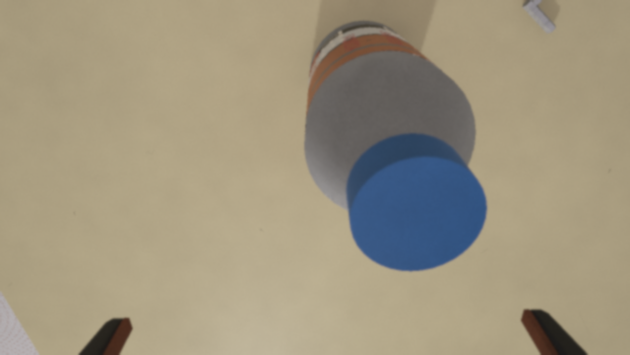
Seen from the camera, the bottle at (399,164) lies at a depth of 0.08 m.
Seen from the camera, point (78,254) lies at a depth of 0.26 m.
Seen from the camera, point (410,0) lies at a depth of 0.19 m.
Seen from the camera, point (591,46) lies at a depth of 0.20 m.
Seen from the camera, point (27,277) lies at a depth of 0.27 m.
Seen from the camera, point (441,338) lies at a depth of 0.29 m.
